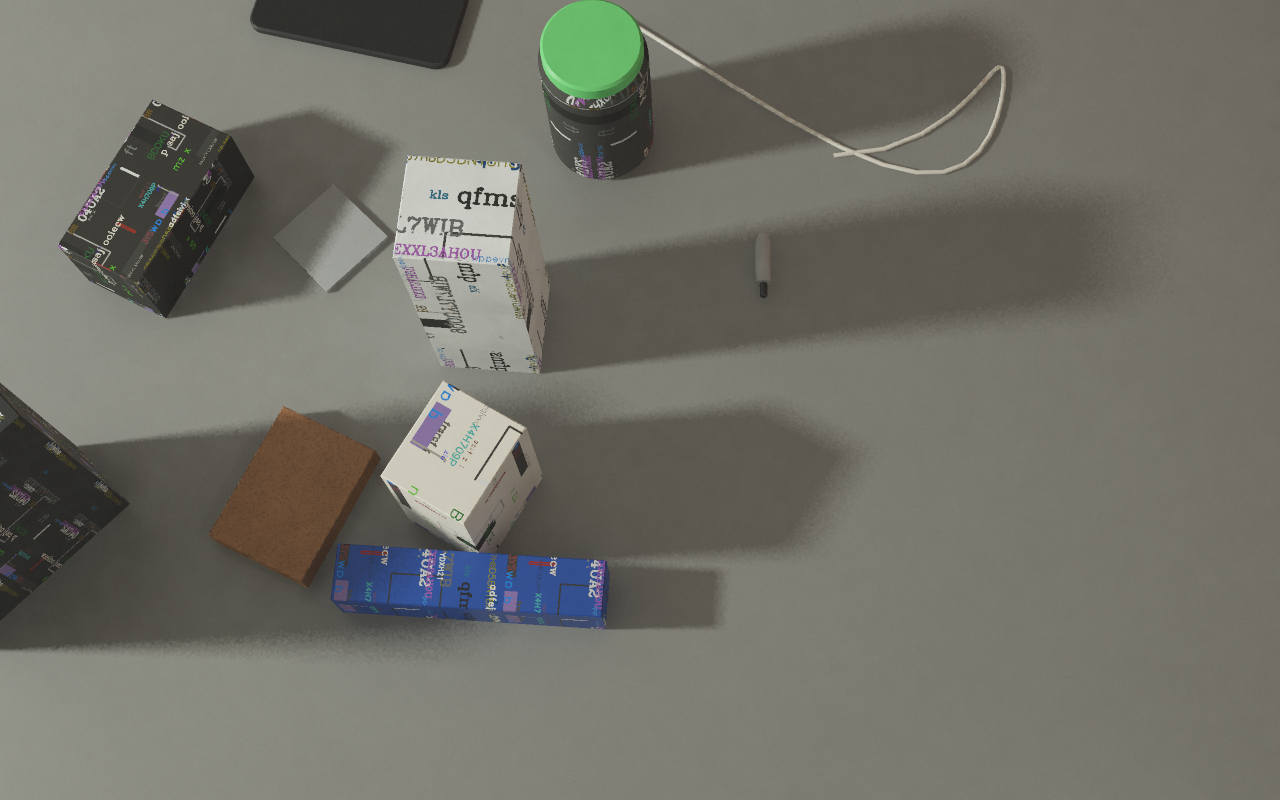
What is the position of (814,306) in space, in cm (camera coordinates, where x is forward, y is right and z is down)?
(129.0, 12.7, -6.8)

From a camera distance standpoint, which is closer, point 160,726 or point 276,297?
point 160,726

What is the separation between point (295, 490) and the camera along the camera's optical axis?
4.061ft

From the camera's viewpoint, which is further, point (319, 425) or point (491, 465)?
point (319, 425)

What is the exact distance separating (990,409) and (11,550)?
67.9 centimetres

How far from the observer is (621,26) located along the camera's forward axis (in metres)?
1.21

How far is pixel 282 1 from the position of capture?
1375 mm

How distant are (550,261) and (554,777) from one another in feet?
1.23

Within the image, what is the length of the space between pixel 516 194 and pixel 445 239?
0.172ft

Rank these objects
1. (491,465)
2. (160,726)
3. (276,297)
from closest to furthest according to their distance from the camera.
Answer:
1. (491,465)
2. (160,726)
3. (276,297)

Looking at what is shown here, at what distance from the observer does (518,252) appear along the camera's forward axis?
44.21 inches

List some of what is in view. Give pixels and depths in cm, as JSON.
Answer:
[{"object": "jar", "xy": [597, 88], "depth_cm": 119.5}]

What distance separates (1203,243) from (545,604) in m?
0.55

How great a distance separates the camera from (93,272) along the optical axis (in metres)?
1.28

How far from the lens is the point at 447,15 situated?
4.481ft

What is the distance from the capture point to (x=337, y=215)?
4.335 feet

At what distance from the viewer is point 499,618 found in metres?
1.21

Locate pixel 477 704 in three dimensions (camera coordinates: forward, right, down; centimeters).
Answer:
(121.0, -11.1, 20.8)
